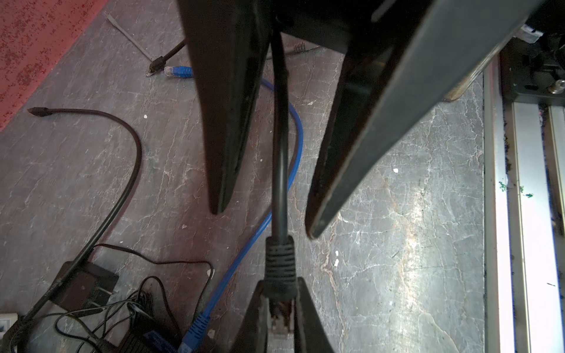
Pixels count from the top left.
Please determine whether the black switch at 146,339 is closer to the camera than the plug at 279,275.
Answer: no
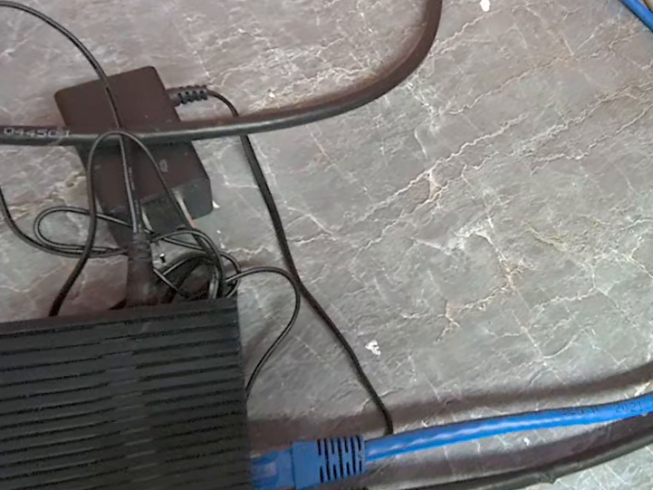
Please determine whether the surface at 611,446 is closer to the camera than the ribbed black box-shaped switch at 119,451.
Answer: no
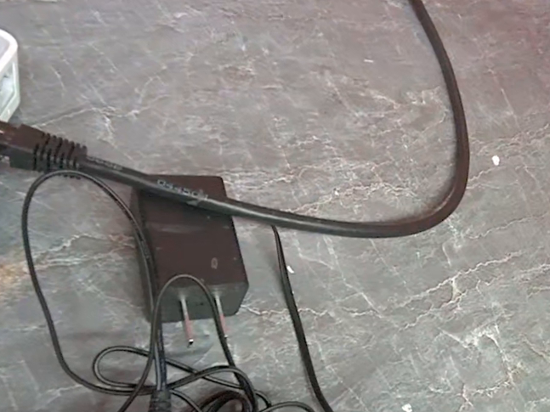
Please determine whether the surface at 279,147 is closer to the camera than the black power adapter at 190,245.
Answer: no
